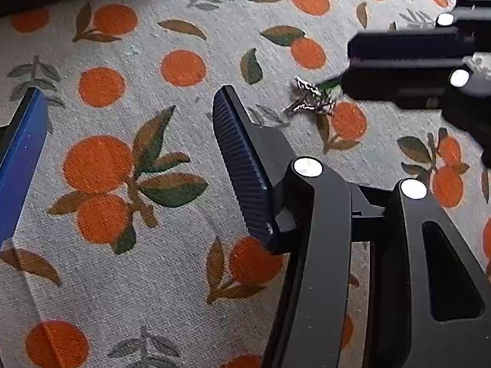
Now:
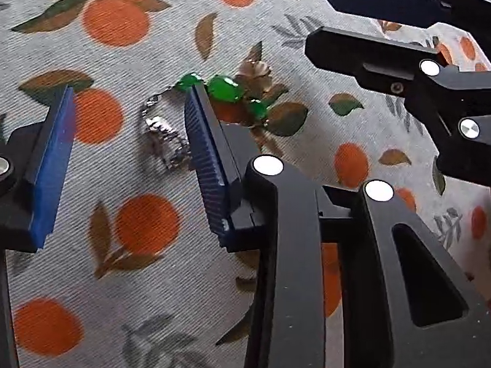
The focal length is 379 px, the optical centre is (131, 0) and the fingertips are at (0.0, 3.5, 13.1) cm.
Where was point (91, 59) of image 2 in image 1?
[301, 20]
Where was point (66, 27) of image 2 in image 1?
[281, 1]
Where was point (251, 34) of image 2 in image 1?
[388, 17]
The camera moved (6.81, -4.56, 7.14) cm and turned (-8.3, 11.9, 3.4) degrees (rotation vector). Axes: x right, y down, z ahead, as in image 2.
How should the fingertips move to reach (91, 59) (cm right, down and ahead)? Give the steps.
In image 1: (301, 20)
Lens distortion: too large to triangulate
Depth by eye ≈ 14.4 cm
Right of the camera = (x - centre x) × depth / focal length = (91 - 131) × 14.4 / 379 = -1.5 cm
Down from the camera = (y - centre y) × depth / focal length = (59 - 0) × 14.4 / 379 = 2.2 cm
Offset = (right, down, depth) - fingertips = (-1.5, 2.2, 14.4) - (0.0, 3.5, 13.1) = (-1.5, -1.3, 1.3) cm
Between the fingers? no
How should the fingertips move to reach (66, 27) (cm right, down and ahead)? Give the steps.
In image 1: (281, 1)
Lens distortion: too large to triangulate
Depth by eye ≈ 15.0 cm
Right of the camera = (x - centre x) × depth / focal length = (66 - 131) × 15.0 / 379 = -2.6 cm
Down from the camera = (y - centre y) × depth / focal length = (27 - 0) × 15.0 / 379 = 1.1 cm
Offset = (right, down, depth) - fingertips = (-2.6, 1.1, 15.0) - (0.0, 3.5, 13.1) = (-2.6, -2.4, 1.9) cm
Between the fingers? no
